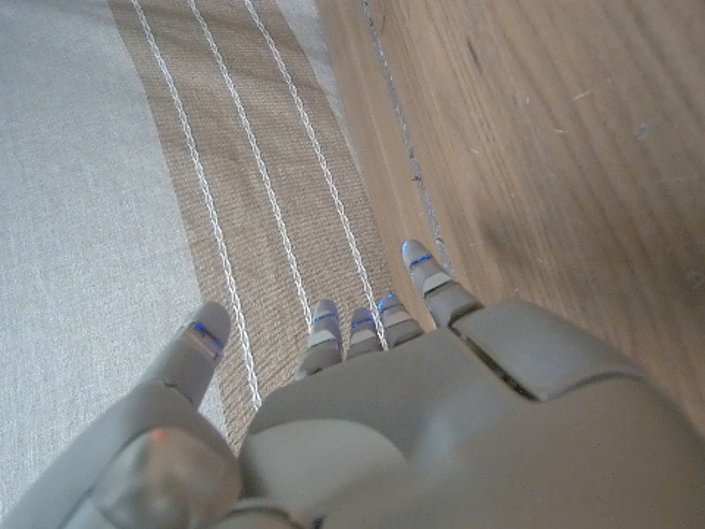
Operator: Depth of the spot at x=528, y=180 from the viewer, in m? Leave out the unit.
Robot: 0.160
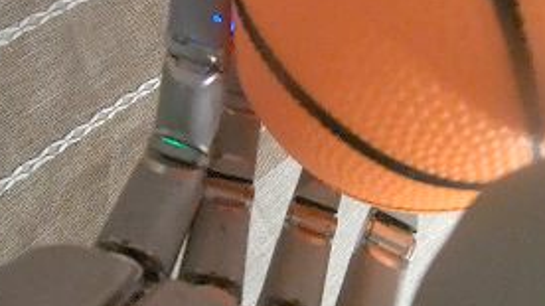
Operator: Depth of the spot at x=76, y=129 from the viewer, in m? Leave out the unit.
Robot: 0.489
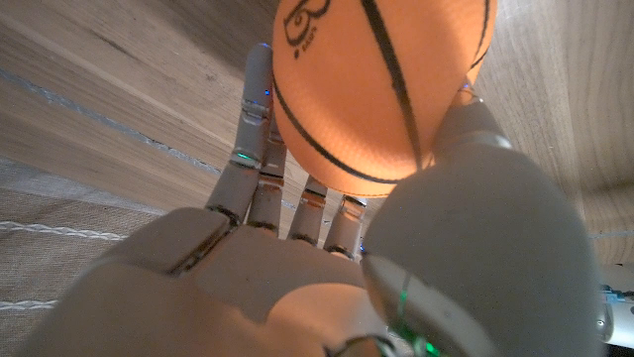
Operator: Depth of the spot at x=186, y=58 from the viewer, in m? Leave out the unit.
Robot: 0.173
